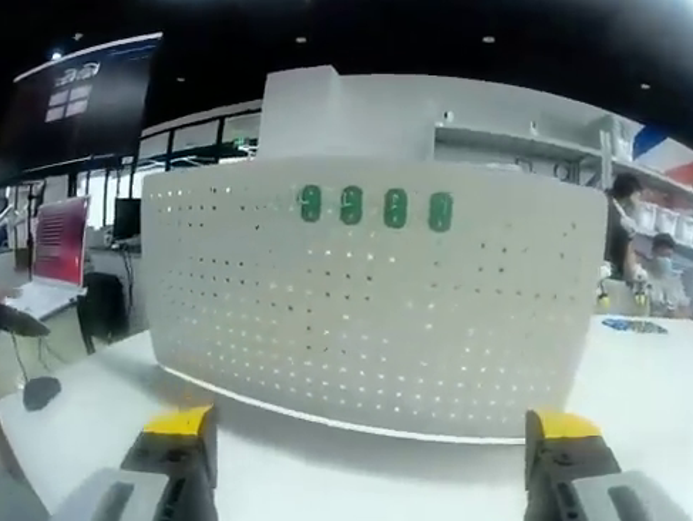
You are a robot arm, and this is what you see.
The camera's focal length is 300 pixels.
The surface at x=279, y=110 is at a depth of 275.8 centimetres.
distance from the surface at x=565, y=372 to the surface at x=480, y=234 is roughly 22.6 centimetres
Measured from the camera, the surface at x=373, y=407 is 37.8 centimetres away.
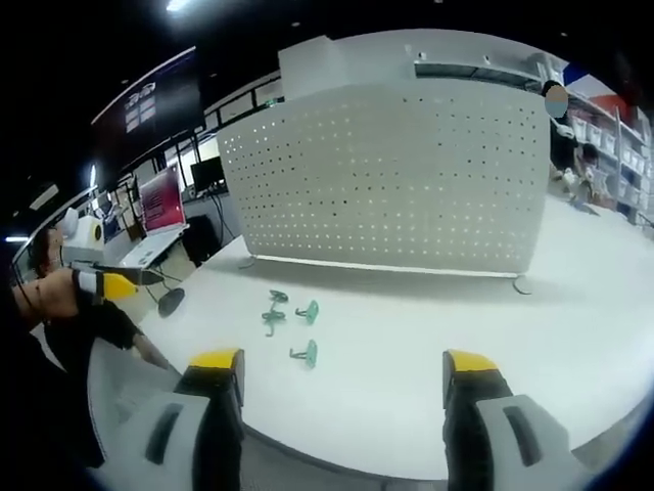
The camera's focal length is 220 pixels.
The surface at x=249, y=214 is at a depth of 51.6 centimetres.
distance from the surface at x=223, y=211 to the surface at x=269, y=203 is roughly 212.2 centimetres
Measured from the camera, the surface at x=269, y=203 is 47.5 centimetres away.
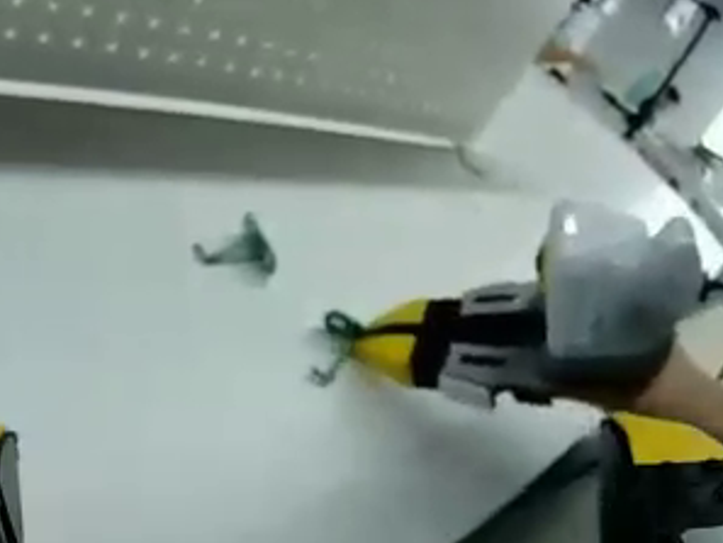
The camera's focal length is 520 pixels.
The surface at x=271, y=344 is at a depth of 29.6 centimetres.
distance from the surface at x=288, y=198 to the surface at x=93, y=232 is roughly 16.4 centimetres
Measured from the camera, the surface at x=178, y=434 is 22.8 centimetres away.
